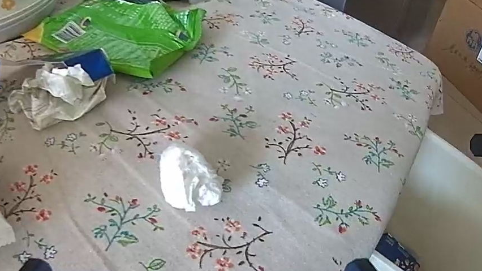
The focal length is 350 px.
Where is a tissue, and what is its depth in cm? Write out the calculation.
Pixel: (190, 177)
Edge pixels: (160, 184), (213, 168)
Span in the image = sqrt((213 - 160)^2 + (184 - 168)^2) = 55 px
True span: about 3.6 cm
Distance = focal length * true span / span in the image = 350 * 3.6 / 55 = 22.9 cm
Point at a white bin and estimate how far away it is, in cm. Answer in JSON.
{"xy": [464, 238], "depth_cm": 39.2}
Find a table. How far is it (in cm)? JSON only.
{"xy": [268, 103], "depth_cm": 31.0}
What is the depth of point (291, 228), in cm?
22.7
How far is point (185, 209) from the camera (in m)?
0.235
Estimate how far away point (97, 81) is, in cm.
26.6
